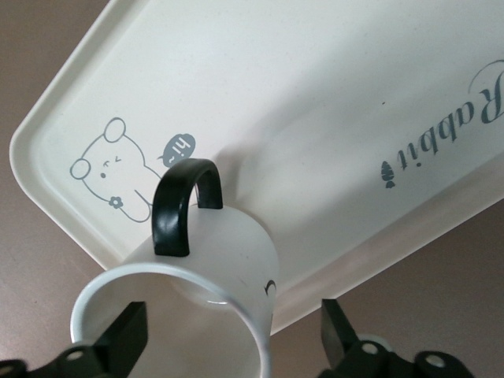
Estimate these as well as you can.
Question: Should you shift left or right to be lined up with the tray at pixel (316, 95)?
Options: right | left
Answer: right

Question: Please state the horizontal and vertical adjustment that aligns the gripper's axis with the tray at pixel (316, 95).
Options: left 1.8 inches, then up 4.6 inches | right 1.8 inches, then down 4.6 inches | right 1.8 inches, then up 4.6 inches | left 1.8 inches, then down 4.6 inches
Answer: right 1.8 inches, then up 4.6 inches

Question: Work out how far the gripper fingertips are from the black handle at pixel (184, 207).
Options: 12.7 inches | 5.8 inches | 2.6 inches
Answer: 2.6 inches

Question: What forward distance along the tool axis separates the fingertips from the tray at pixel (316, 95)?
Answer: 0.8 inches

